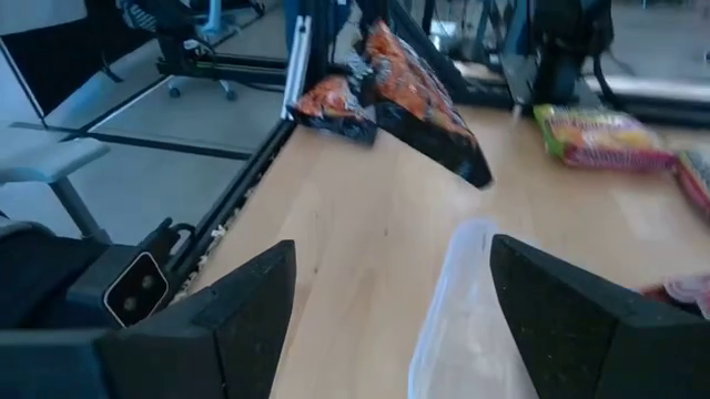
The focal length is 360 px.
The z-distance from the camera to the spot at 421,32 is 19.6 inches.
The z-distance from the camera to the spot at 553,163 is 16.8 inches.
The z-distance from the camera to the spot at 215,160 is 70.0 inches.
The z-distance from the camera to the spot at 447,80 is 20.8 inches.
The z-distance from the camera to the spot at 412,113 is 8.7 inches.
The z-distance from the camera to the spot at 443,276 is 11.7 inches.
